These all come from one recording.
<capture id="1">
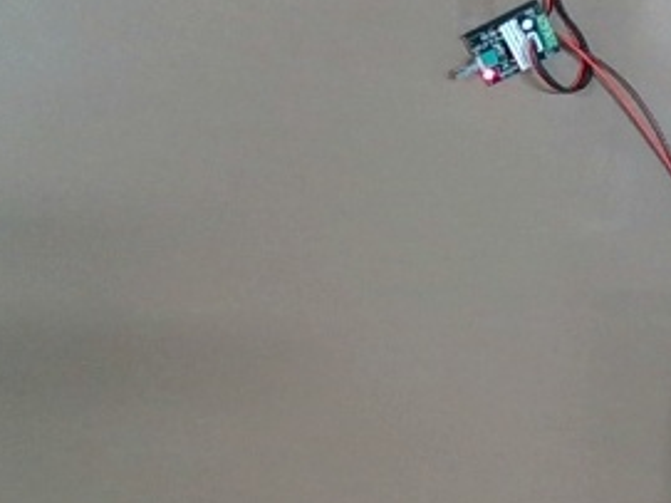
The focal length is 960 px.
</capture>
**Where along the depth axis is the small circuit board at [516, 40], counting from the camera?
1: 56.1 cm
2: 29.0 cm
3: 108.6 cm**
1

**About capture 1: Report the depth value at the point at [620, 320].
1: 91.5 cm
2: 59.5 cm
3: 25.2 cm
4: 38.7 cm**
2

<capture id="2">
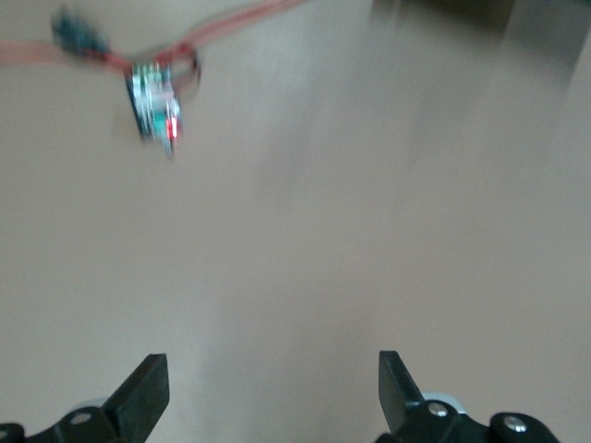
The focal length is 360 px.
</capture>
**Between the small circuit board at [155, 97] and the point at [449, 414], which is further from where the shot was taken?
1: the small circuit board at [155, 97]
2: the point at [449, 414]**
1

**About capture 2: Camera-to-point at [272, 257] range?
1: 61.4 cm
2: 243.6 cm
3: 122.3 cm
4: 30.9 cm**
4

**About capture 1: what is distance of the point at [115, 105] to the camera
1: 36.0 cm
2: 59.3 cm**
2

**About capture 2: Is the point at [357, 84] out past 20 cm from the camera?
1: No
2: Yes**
2

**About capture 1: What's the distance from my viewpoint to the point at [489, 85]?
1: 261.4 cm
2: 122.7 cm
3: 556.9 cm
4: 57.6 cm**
4

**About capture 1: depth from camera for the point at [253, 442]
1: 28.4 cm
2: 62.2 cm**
2

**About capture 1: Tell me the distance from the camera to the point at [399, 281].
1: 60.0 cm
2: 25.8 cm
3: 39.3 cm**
1

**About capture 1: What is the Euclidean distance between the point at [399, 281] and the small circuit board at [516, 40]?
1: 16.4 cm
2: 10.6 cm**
1

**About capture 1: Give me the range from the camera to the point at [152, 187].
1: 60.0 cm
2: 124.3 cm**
1

